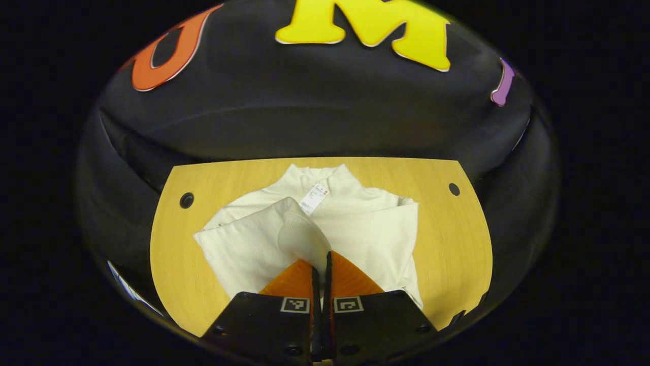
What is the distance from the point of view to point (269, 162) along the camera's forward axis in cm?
42.9

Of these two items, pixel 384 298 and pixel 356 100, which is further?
pixel 356 100

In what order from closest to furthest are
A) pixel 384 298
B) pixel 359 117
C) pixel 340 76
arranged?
pixel 384 298 < pixel 340 76 < pixel 359 117

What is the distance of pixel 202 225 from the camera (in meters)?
0.305

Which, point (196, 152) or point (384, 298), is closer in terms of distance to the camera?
point (384, 298)

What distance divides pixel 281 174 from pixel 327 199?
0.147m

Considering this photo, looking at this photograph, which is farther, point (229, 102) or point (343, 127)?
point (343, 127)

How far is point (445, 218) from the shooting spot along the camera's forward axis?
1.103 feet

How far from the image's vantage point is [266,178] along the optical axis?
1.311 ft

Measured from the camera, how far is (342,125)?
34.1 cm

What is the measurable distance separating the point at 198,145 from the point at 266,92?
267 mm

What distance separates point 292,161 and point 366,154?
209 mm

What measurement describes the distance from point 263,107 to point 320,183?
23.2 cm

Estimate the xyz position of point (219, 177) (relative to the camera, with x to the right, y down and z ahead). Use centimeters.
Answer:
(-29.9, -2.8, 39.3)

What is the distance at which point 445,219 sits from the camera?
0.335m

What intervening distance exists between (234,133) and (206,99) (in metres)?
0.127

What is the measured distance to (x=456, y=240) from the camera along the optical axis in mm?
295

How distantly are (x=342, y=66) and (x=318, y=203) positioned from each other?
309mm

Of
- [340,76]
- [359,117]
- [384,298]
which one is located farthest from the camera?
[359,117]

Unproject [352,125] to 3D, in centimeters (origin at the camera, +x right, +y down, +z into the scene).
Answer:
(6.3, -15.6, 34.1)

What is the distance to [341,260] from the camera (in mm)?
128

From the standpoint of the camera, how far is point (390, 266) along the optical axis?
0.255m

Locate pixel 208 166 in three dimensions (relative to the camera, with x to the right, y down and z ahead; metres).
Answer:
(-0.358, -0.068, 0.410)
